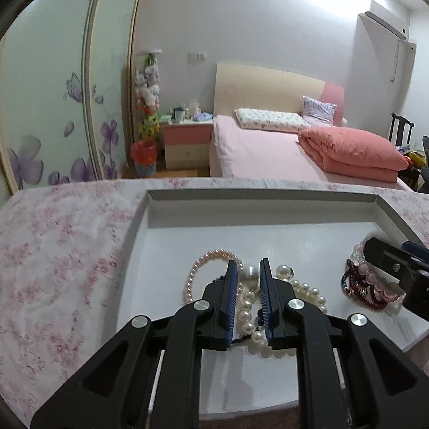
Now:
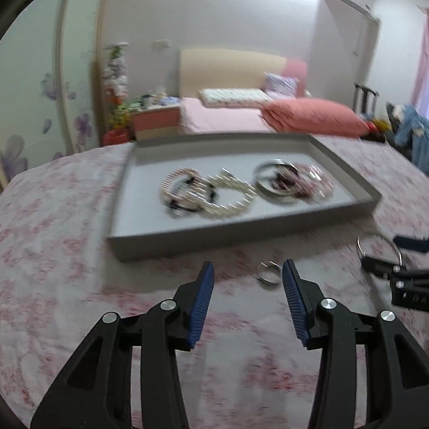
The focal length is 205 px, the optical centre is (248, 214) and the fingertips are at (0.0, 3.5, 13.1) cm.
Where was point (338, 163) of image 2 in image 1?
[405, 233]
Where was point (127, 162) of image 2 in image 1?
[138, 217]
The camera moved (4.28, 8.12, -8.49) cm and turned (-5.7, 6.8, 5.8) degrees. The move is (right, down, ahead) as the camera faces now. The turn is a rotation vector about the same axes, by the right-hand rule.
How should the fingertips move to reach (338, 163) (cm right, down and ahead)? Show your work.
In image 1: (405, 233)
Lens distortion: too large to triangulate
Depth by eye ≈ 31.4 cm
Right of the camera ≈ 15.2 cm
Down from the camera ≈ -8.6 cm
Offset = (right, down, depth) − fingertips = (15.2, -8.6, 31.4) − (0.0, 3.5, 13.1) = (15.2, -12.1, 18.3) cm
If I closed now, would that point be between the fingertips? no
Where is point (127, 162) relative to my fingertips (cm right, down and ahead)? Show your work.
In image 1: (138, 217)
Lens distortion: too large to triangulate
Depth by eye ≈ 23.8 cm
Right of the camera ≈ -16.6 cm
Down from the camera ≈ -7.2 cm
Offset = (right, down, depth) − fingertips = (-16.6, -7.2, 23.8) − (0.0, 3.5, 13.1) = (-16.6, -10.7, 10.7) cm
If I closed now, would that point be between the fingertips? no
